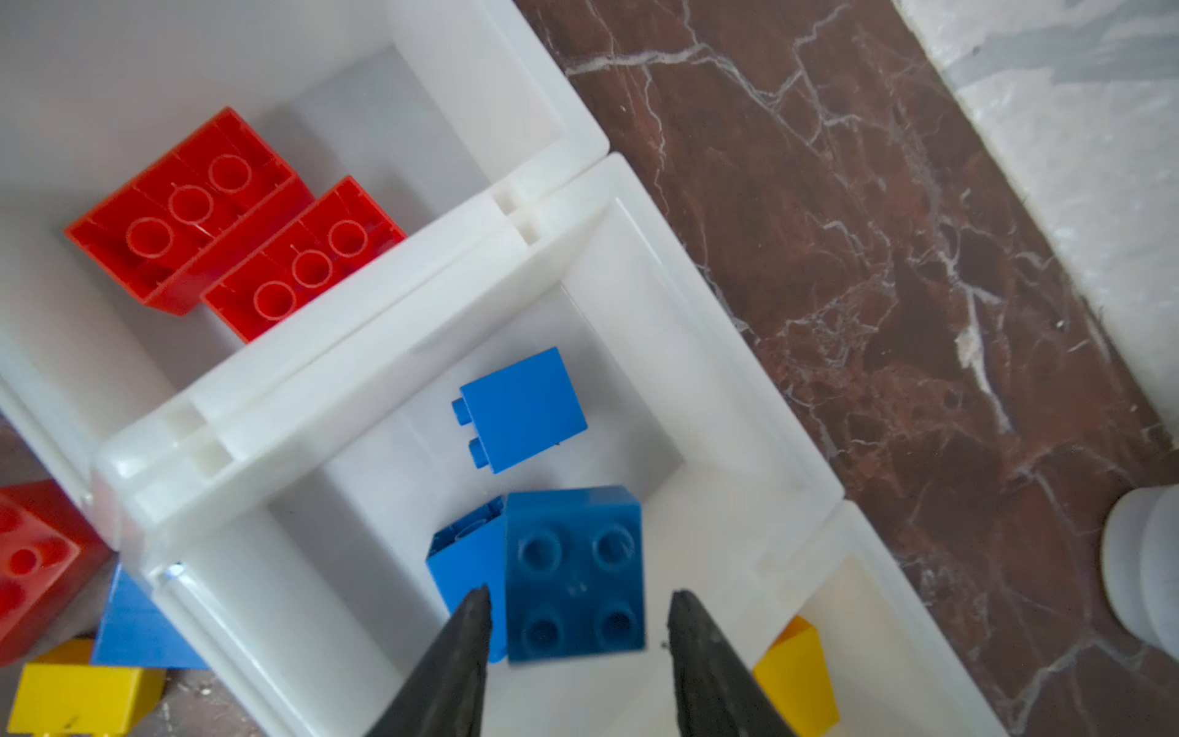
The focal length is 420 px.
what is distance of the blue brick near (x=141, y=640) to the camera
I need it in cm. 13.7 cm
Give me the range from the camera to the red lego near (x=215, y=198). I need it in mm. 147 mm
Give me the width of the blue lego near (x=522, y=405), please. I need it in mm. 38 mm
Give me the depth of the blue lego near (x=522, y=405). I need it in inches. 6.0 in
